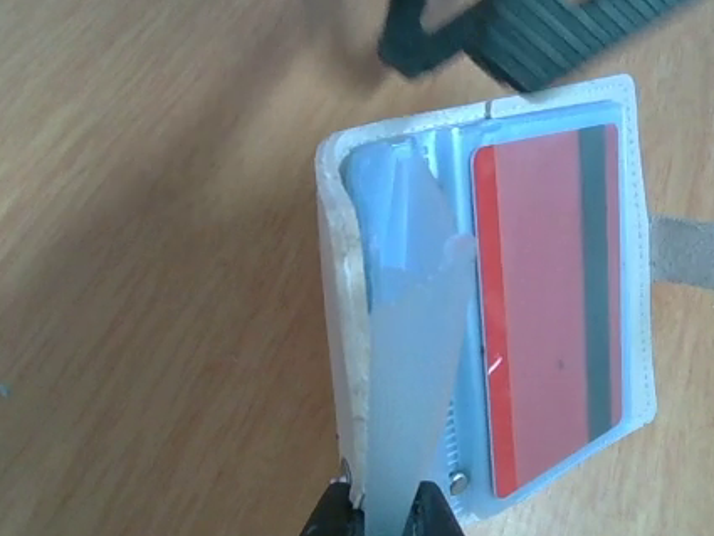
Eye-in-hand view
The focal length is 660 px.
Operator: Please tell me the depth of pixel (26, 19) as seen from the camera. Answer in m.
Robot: 0.182 metres.
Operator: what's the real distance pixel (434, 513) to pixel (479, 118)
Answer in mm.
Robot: 89 millimetres.
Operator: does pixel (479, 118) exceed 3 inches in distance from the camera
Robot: Yep.
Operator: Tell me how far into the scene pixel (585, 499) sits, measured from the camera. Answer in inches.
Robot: 7.1 inches.
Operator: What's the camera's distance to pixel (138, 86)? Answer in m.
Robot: 0.186 metres.
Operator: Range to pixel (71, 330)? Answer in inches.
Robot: 6.0 inches.
